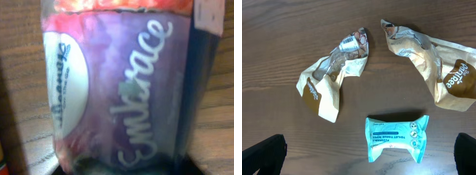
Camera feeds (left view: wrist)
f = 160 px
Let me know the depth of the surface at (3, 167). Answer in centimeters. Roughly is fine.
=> From the viewpoint of this photo, the surface at (3, 167) is 12 centimeters away.
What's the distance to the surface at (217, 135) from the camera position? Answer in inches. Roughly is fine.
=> From the lens, the surface at (217, 135) is about 4 inches away.
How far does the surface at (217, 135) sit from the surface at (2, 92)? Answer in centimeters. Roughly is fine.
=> Measured in 3D, the distance from the surface at (2, 92) to the surface at (217, 135) is 16 centimeters.
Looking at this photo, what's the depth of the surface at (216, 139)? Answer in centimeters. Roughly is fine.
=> The camera is separated from the surface at (216, 139) by 11 centimeters.
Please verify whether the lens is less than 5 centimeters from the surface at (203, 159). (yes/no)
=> No.
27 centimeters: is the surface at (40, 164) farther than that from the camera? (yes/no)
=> No.
